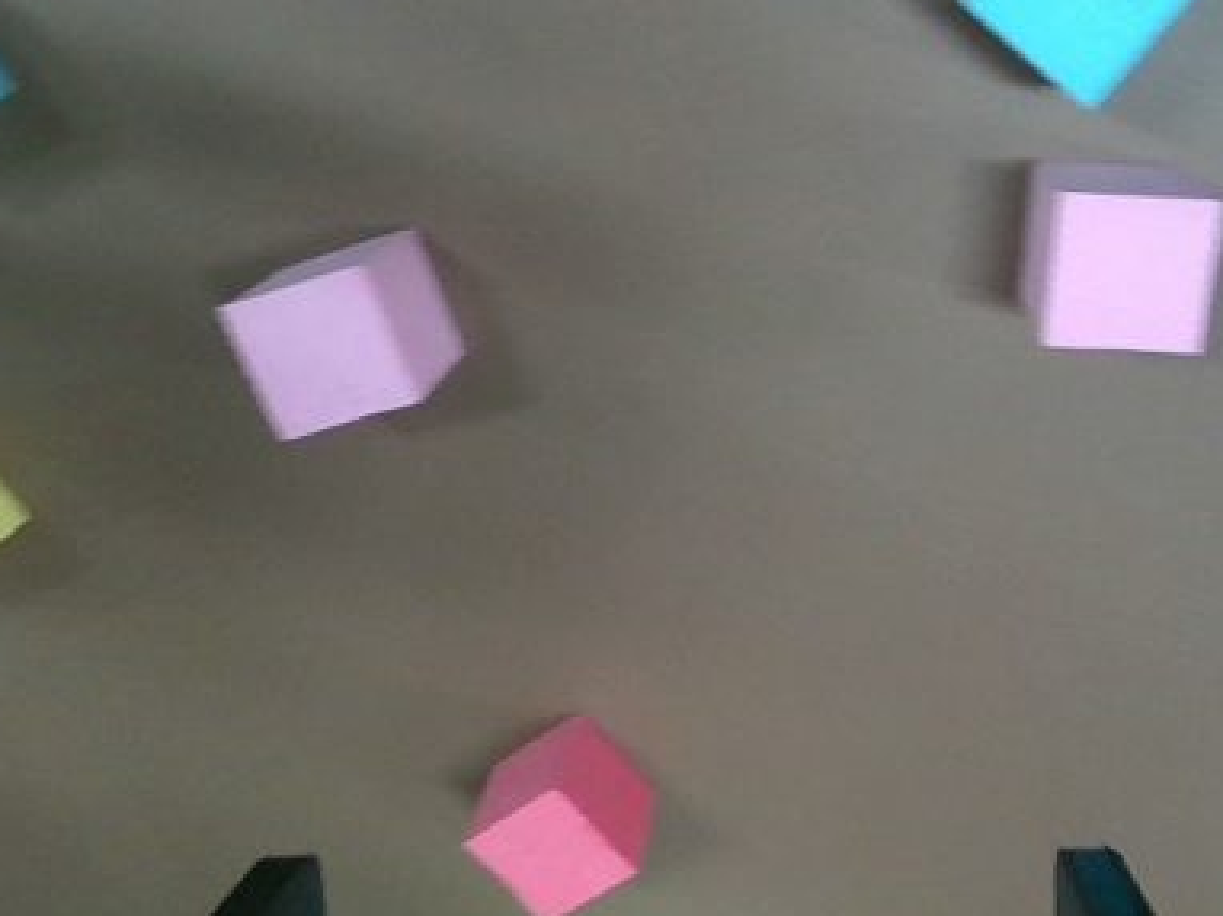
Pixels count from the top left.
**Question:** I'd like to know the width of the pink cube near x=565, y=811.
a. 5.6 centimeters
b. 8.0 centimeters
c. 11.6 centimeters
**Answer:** b

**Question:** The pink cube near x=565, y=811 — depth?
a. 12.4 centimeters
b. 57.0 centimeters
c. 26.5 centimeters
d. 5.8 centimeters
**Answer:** b

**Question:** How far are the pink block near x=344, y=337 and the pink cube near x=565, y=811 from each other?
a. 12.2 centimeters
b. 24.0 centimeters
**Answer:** b

